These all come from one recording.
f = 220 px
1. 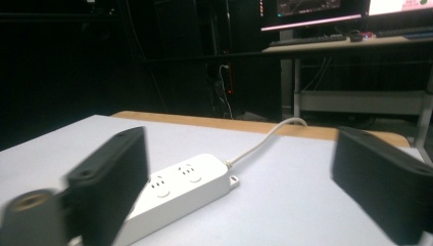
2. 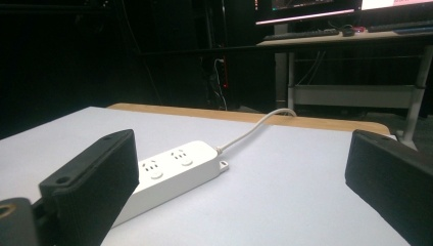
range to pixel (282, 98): 2.05 metres
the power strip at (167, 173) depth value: 0.28 metres
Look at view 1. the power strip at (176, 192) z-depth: 0.26 metres
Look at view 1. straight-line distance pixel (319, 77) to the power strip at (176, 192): 1.91 metres
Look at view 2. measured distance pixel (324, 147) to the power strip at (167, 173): 0.25 metres
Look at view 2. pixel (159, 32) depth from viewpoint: 1.49 metres
